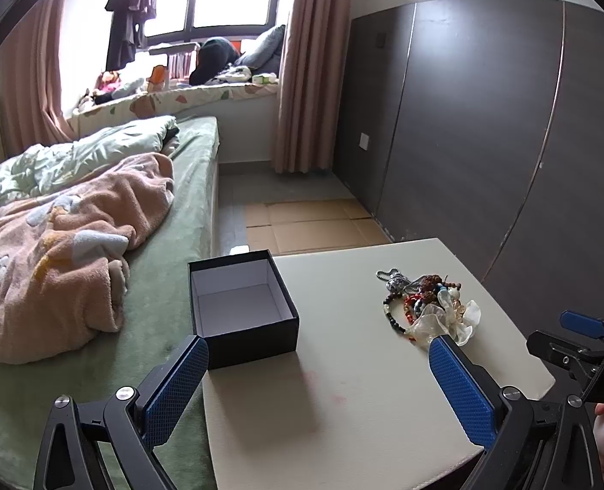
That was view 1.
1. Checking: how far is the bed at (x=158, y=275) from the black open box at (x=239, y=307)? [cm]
14.5 centimeters
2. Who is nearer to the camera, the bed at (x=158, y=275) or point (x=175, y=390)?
Point (x=175, y=390)
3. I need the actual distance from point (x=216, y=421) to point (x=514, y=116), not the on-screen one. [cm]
93.1 centimeters
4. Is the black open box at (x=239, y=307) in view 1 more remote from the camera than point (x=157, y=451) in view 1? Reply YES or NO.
YES
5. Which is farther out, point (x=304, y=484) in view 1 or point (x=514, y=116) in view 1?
Point (x=514, y=116) in view 1
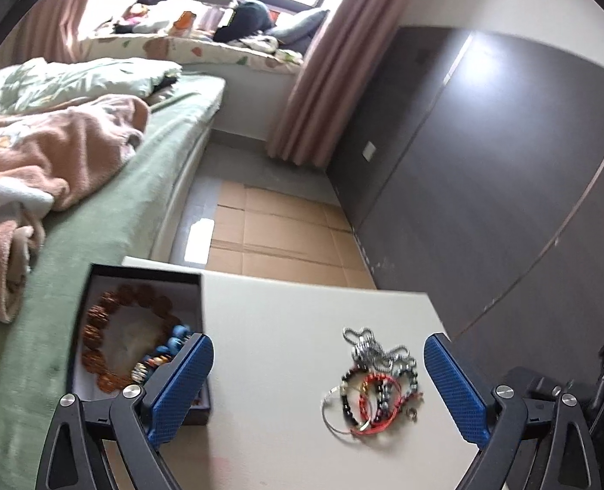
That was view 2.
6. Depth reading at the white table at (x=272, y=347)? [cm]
24.7 centimeters
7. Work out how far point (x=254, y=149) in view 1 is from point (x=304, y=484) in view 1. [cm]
183.2 centimeters
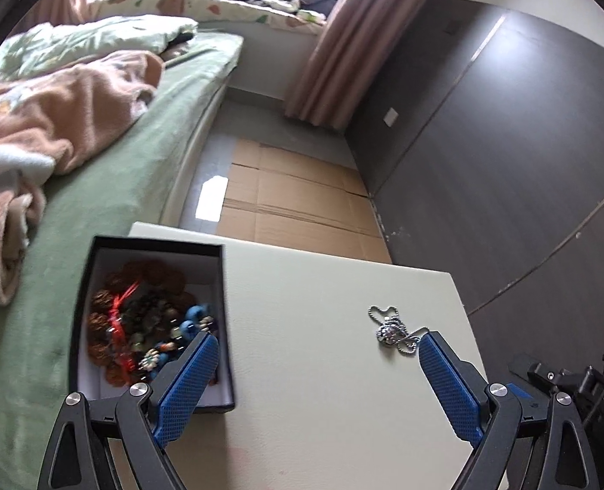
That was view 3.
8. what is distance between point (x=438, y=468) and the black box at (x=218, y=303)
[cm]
27.1 centimeters
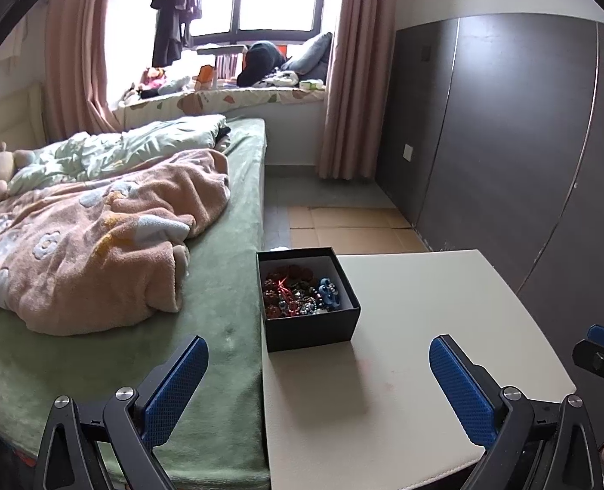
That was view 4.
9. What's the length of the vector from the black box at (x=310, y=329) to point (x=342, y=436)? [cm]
11.9 centimeters
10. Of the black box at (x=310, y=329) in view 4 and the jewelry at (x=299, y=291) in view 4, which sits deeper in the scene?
The jewelry
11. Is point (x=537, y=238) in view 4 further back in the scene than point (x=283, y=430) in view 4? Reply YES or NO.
YES
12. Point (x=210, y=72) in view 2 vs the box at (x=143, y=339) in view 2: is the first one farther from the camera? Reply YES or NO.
YES
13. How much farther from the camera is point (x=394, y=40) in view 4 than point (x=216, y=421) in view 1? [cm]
107.4 centimeters
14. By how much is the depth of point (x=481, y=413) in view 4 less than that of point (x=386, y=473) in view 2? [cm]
11.5 centimeters
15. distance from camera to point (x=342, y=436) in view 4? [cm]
20.4 centimeters
